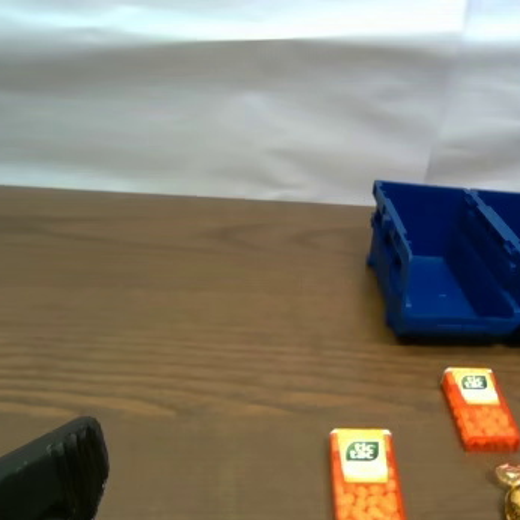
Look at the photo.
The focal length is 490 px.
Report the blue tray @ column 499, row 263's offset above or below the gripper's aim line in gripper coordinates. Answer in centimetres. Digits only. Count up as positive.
-10.2
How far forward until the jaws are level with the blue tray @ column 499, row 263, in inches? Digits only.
12.1
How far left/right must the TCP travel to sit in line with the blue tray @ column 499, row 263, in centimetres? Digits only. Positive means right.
+12.1
